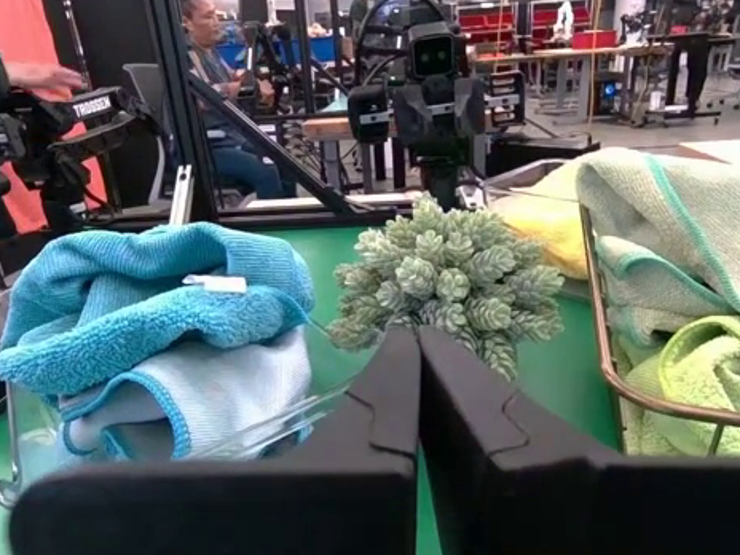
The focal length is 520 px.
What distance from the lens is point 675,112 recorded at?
5.06 m

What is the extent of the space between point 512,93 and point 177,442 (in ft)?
1.63

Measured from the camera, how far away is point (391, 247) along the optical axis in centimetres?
30.9

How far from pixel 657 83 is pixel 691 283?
230.85 inches

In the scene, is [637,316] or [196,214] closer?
[637,316]

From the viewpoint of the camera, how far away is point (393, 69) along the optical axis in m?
0.56

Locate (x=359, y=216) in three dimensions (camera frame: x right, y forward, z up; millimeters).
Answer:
(-16, 767, 91)

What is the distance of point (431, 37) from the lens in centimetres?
52.6

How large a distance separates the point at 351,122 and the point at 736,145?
0.86 meters

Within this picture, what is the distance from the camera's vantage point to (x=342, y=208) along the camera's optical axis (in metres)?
0.77

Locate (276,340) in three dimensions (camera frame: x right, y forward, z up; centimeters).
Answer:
(-4.8, 26.7, -3.3)

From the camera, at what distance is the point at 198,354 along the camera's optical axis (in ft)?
0.79

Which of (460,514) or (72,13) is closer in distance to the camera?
(460,514)

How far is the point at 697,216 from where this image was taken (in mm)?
313

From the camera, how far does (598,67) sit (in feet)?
16.95

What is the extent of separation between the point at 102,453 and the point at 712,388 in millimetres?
290

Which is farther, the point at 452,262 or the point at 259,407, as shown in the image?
the point at 452,262
